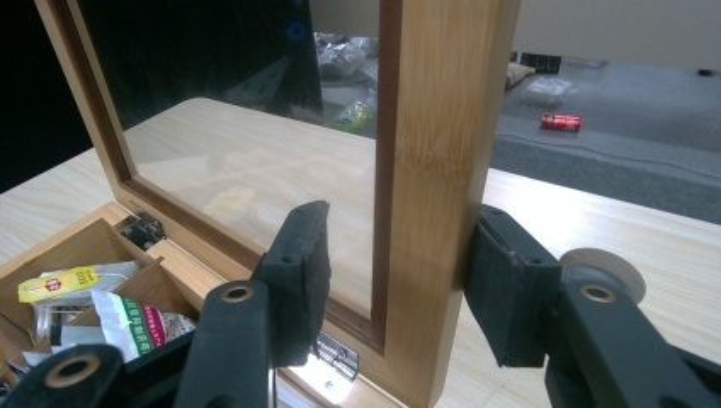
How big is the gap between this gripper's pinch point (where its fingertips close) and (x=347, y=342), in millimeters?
39

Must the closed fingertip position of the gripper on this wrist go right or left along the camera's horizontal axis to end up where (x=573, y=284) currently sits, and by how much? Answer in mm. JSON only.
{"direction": "right", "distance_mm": 31}

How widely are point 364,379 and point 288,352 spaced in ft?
0.166

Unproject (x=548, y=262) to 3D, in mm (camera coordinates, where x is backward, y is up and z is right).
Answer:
(-68, -11, 35)

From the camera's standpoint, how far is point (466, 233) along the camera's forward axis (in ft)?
0.260

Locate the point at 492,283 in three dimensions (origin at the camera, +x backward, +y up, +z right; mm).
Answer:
(-77, -16, 28)

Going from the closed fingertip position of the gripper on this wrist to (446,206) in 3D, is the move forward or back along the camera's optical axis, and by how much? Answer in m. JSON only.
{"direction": "back", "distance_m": 0.037}

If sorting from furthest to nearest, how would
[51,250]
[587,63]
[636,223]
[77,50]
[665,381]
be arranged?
[587,63]
[636,223]
[51,250]
[77,50]
[665,381]

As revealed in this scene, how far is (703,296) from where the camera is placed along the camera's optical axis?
0.724 feet

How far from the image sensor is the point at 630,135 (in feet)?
4.481

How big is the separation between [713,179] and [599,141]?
339 mm

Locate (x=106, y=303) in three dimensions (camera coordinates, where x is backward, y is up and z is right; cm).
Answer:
(-16.5, -4.5, -11.4)

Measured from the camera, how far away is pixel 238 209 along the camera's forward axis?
167 millimetres

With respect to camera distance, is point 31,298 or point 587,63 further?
point 587,63

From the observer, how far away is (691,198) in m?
1.105

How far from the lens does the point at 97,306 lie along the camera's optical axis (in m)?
0.161

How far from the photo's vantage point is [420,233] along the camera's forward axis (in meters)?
0.082

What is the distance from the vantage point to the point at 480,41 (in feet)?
0.190

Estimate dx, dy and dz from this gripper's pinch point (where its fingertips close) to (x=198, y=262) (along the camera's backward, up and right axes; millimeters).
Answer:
(-73, -23, -90)

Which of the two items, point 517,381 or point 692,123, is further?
point 692,123

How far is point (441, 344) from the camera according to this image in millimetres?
89

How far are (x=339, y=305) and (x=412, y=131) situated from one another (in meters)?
0.068

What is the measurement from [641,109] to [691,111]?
164mm

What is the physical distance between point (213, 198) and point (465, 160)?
0.140 metres

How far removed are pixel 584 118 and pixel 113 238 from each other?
1.677 m

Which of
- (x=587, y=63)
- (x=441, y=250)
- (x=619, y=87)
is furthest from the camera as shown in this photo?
(x=587, y=63)

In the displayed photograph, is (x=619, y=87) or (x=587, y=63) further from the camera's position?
(x=587, y=63)
